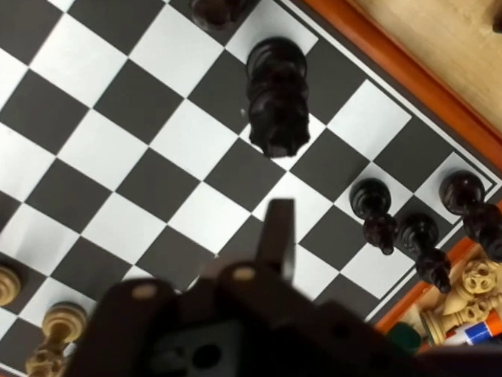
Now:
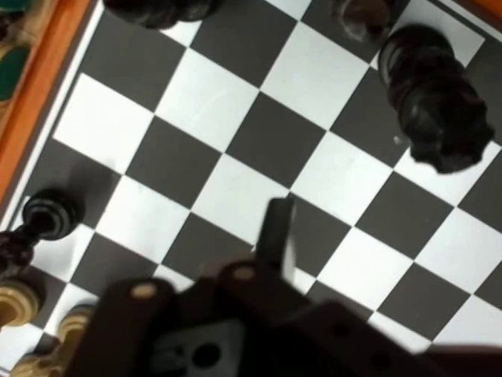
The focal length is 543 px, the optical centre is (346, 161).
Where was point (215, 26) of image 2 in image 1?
out of view
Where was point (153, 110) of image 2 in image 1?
[27, 64]
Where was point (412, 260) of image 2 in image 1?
[250, 213]
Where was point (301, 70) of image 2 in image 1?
[166, 45]
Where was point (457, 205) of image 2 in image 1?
[288, 170]
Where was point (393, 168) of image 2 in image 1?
[238, 135]
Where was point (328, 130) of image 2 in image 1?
[185, 98]
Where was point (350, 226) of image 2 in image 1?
[199, 181]
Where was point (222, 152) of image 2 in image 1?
[90, 107]
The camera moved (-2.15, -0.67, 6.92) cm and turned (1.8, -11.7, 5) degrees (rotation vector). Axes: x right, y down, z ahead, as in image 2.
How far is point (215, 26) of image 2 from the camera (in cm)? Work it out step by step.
Match in image 1: out of view, so can't triangulate
Depth by eye ≈ 25.9 cm
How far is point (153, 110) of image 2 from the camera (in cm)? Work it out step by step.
Match in image 1: (27, 64)
Lens distortion: small
Corrected for the turn = (27, 64) rotated by (-1.8, 11.7, -5) degrees = (157, 110)
Disparity in x = 157 - 153 = 4 px, too small to triangulate
Depth by eye ≈ 27.5 cm
